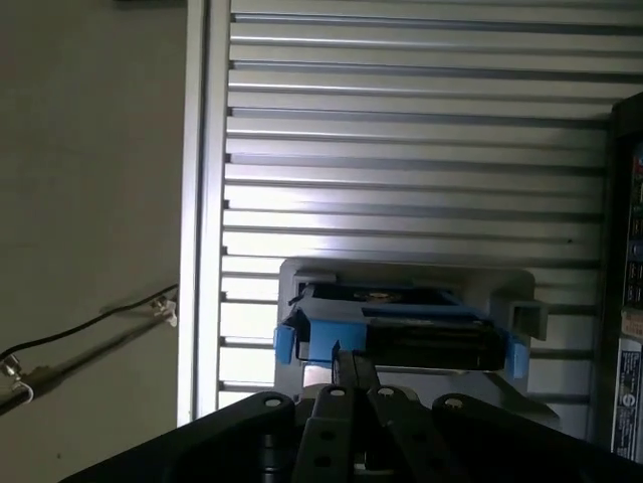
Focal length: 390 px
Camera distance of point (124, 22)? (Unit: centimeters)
About 112.3cm.
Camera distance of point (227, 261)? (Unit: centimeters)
About 34.2cm.
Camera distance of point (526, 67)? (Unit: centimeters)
About 33.1cm.
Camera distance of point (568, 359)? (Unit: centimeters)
About 33.8cm.
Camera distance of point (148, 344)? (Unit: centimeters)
About 114.4cm.
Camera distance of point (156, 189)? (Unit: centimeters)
About 112.6cm.
